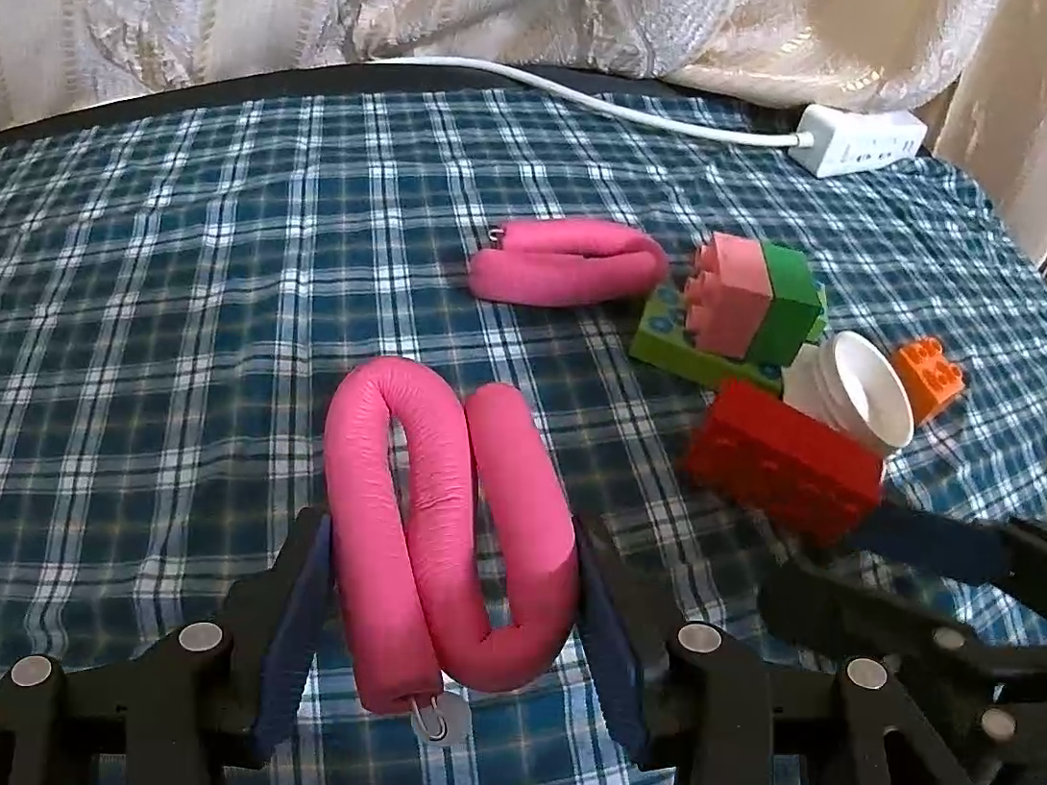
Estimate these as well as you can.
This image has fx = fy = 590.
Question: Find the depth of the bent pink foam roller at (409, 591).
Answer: 10.1 cm.

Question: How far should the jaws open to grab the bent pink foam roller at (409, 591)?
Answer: 4.5 cm.

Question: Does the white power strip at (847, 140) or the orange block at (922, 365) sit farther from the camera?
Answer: The white power strip.

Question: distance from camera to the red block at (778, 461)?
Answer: 15.5 cm.

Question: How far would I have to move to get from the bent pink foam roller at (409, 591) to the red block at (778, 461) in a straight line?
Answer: 11.9 cm.

